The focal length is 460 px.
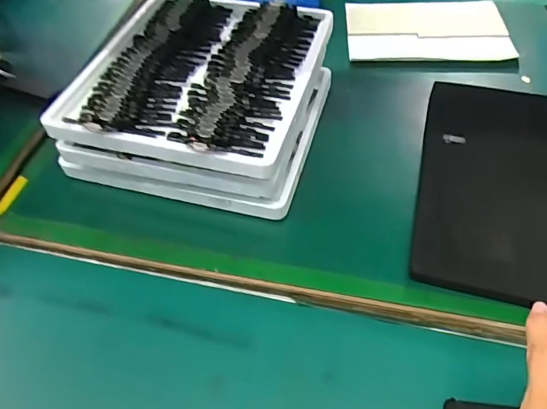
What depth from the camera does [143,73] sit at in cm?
38.0

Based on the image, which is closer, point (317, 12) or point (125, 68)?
point (125, 68)

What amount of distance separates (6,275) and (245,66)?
0.837 feet

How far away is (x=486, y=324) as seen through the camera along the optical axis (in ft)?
1.109

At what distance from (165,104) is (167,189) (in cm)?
7.1

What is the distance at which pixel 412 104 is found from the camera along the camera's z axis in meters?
0.501

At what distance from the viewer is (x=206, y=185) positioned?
1.213ft

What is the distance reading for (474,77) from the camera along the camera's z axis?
0.513 meters

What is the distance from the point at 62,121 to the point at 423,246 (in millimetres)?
291

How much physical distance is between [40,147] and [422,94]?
0.403 m

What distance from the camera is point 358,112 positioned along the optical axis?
0.490 m

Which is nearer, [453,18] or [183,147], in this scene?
[183,147]

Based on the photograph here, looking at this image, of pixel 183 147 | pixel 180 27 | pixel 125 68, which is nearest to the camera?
pixel 183 147

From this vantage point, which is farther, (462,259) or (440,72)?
(440,72)

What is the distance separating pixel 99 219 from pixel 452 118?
35.3cm

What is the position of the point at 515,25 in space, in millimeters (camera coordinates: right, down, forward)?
(302, -224, 562)

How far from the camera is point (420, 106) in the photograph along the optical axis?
49.8 centimetres

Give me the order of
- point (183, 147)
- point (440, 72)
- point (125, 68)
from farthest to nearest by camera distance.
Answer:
point (440, 72) > point (125, 68) > point (183, 147)

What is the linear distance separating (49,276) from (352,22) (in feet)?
1.475

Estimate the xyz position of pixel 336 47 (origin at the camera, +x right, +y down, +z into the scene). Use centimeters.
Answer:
(7.5, -18.9, 54.4)

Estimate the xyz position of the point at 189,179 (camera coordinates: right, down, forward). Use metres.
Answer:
(-0.067, -0.020, 0.369)

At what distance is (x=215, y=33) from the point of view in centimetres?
44.1

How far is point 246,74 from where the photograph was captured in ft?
1.245
